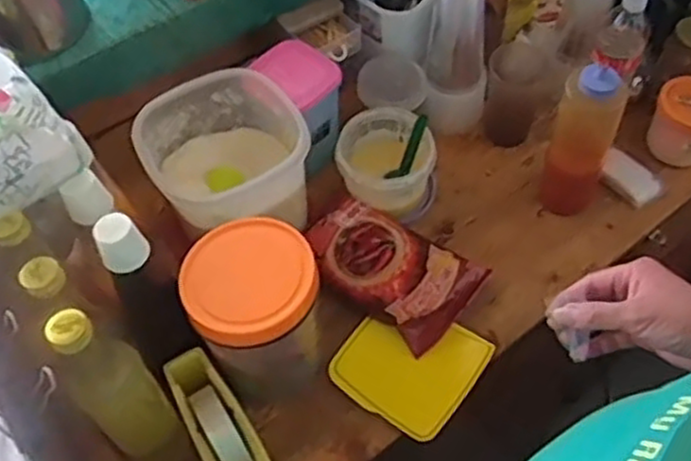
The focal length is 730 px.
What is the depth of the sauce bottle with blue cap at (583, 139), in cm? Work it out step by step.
Edges: (605, 66), (553, 214)
Physical size across the line of sight: about 18.7 cm
Apparent size = sqrt((605 - 553)^2 + (214 - 66)^2) = 157 px
Depth = focal length * physical size / apparent size = 730 * 18.7 / 157 = 86.9 cm
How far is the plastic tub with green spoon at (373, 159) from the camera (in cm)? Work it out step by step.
Edges: (398, 107), (399, 221)
Physical size across the line of sight: about 14.3 cm
Apparent size = sqrt((399 - 398)^2 + (221 - 107)^2) = 114 px
Depth = focal length * physical size / apparent size = 730 * 14.3 / 114 = 91.6 cm
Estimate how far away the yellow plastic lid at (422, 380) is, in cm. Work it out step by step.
Edges: (355, 328), (464, 399)
Physical size across the line of sight: about 14.5 cm
Apparent size = sqrt((464 - 355)^2 + (399 - 328)^2) = 130 px
Depth = focal length * physical size / apparent size = 730 * 14.5 / 130 = 81.4 cm
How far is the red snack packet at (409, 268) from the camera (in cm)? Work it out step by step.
Edges: (328, 212), (456, 321)
Physical size across the line of sight: about 19.7 cm
Apparent size = sqrt((456 - 328)^2 + (321 - 212)^2) = 168 px
Depth = focal length * physical size / apparent size = 730 * 19.7 / 168 = 85.6 cm
